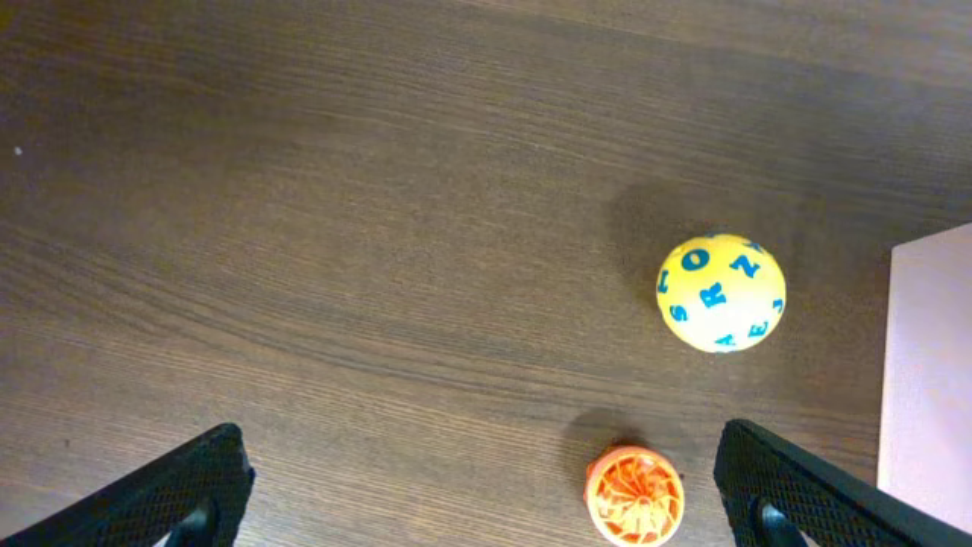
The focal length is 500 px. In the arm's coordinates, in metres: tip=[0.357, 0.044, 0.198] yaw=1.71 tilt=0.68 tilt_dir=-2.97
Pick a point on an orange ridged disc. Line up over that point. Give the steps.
Orange ridged disc: pixel (632, 493)
Where the gripper would land: (492, 407)
Gap right in the image ≈ 0.076 m
Gap up in the image ≈ -0.043 m
Image right, in the arm's axes = (cos(yaw), sin(yaw)) = (cos(1.71), sin(1.71)) = (-0.139, 0.990)
Image up, in the arm's axes = (-sin(yaw), cos(yaw)) = (-0.990, -0.139)
Move = gap right × image right + gap up × image up = 0.076 × (-0.139, 0.990) + (-0.043) × (-0.990, -0.139) = (0.032, 0.081) m
Goal = tip + move = (0.357, 0.044) + (0.032, 0.081) = (0.389, 0.125) m
Distance to move = √(0.032² + 0.081²) = 0.087 m
Lined up before the move (within 0.02 m)? 0.087 ≥ 0.02, so no
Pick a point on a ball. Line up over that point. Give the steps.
Ball: pixel (720, 289)
Where the gripper would land: (492, 407)
Gap right in the image ≈ 0.116 m
Gap up in the image ≈ 0.062 m
Image right, in the arm's axes = (cos(yaw), sin(yaw)) = (cos(1.71), sin(1.71)) = (-0.139, 0.990)
Image up, in the arm's axes = (-sin(yaw), cos(yaw)) = (-0.990, -0.139)
Move = gap right × image right + gap up × image up = 0.116 × (-0.139, 0.990) + 0.062 × (-0.990, -0.139) = (-0.078, 0.106) m
Goal = tip + move = (0.357, 0.044) + (-0.078, 0.106) = (0.279, 0.150) m
Distance to move = √((-0.078)² + 0.106²) = 0.132 m
Lined up before the move (within 0.02 m)? 0.132 ≥ 0.02, so no
